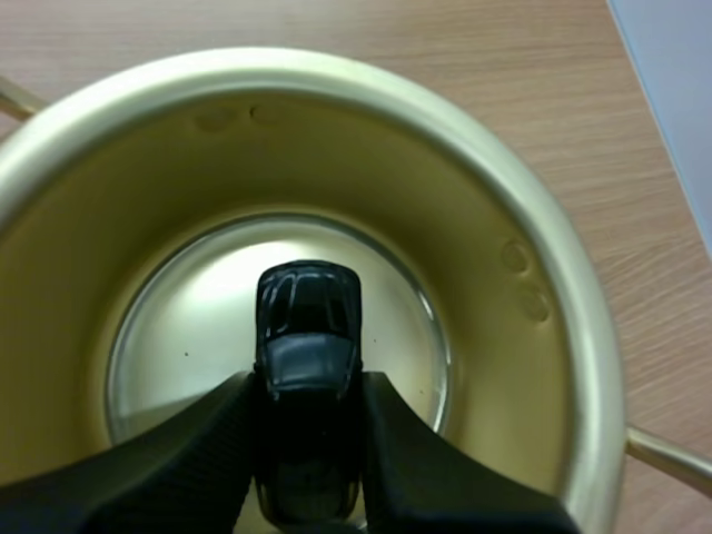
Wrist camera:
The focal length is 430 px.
Give me the depth of the spot at pixel (549, 176).
A. 0.399 meters
B. 0.201 meters
C. 0.101 meters
B
Give me the depth of the spot at pixel (455, 403).
A. 0.077 meters
B. 0.160 meters
B
Give me the depth of the spot at pixel (521, 318).
A. 0.056 meters
B. 0.123 meters
B
